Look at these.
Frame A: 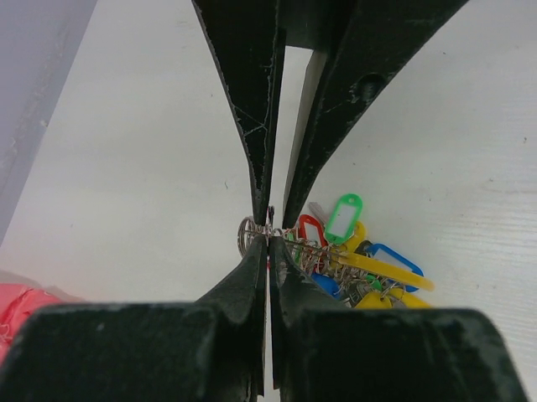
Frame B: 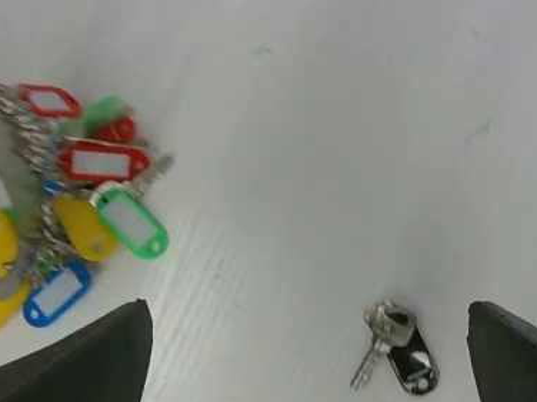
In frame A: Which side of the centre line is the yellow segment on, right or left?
right
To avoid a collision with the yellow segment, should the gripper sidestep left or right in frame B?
right
